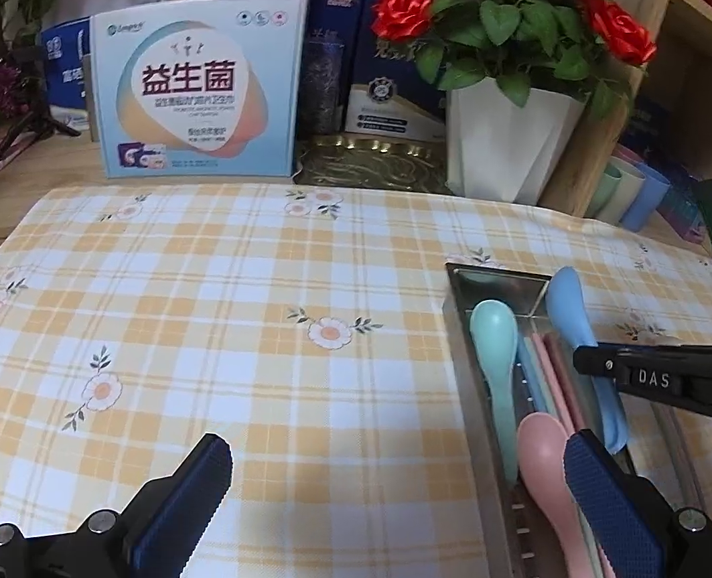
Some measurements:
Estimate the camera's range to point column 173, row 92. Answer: ~42.8 cm.
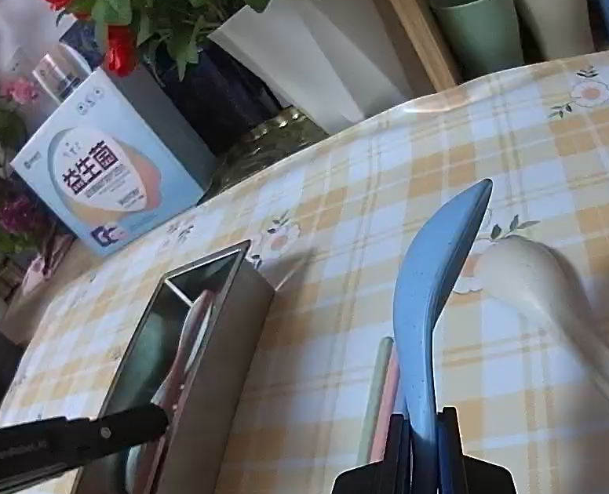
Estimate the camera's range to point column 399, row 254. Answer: ~28.5 cm.
